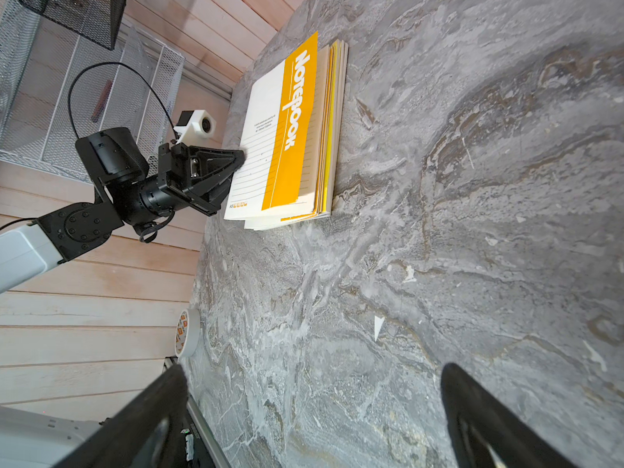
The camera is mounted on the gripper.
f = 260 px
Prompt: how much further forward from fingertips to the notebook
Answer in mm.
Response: 245

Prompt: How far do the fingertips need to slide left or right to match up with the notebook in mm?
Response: 44 left

